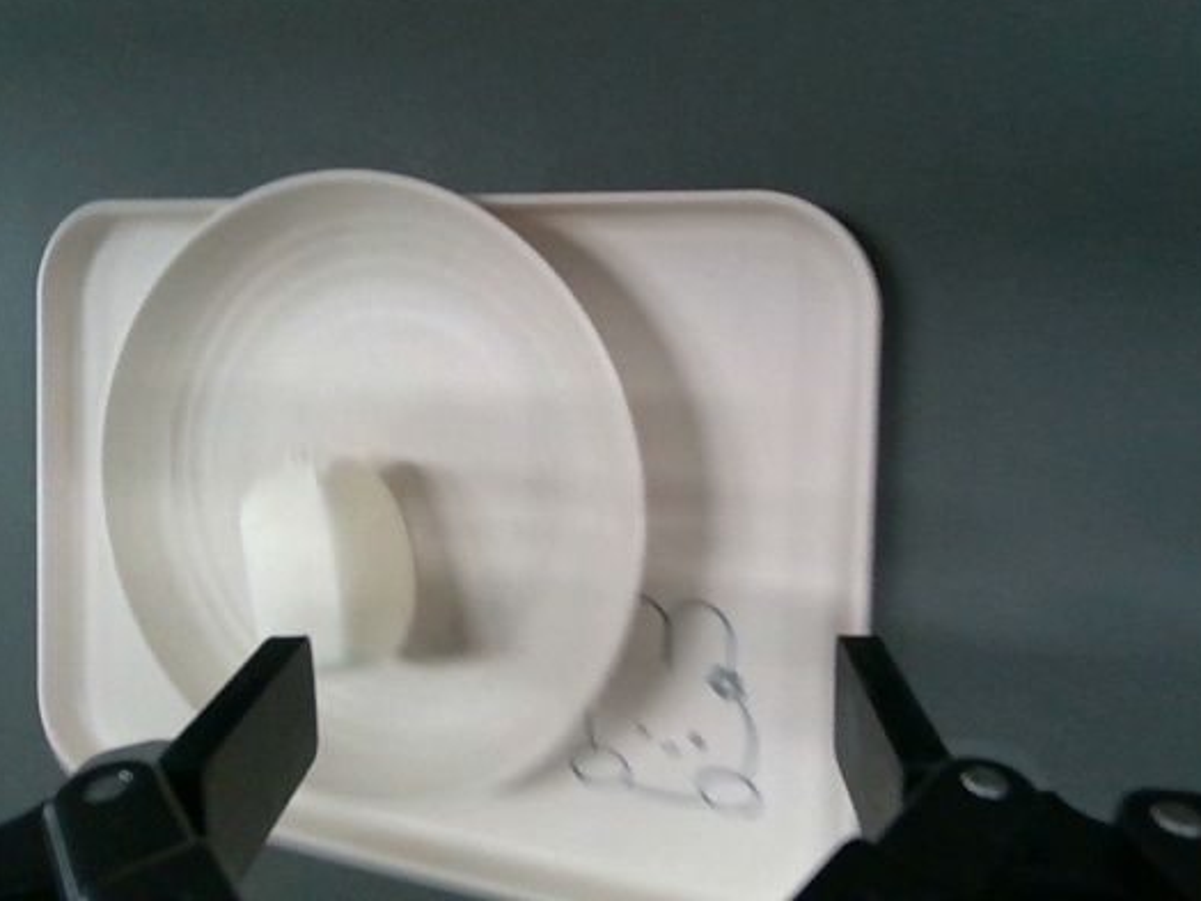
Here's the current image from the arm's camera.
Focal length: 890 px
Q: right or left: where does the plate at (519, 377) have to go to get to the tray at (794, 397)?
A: right
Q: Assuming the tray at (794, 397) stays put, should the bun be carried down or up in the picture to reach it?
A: up
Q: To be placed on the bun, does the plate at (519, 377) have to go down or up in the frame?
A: down
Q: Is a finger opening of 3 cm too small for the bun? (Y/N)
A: Y
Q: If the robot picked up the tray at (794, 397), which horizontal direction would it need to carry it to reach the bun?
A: left
